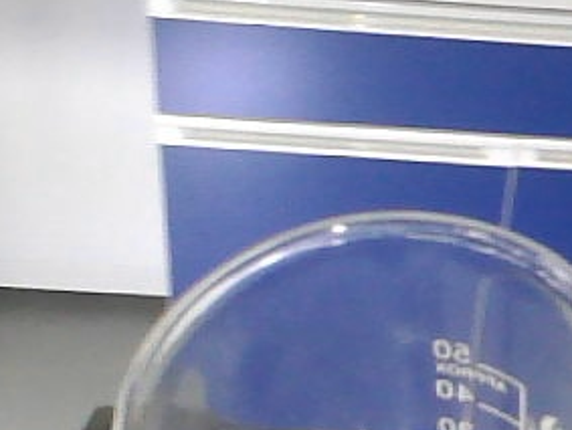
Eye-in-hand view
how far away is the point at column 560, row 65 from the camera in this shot 40.2 inches
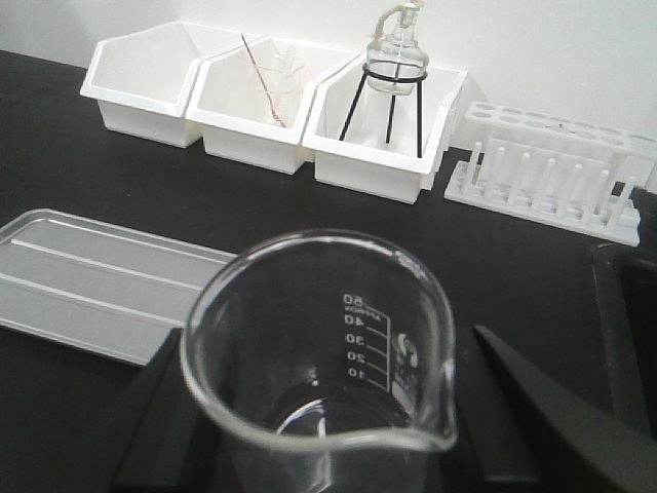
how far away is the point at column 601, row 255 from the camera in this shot 22.0 inches
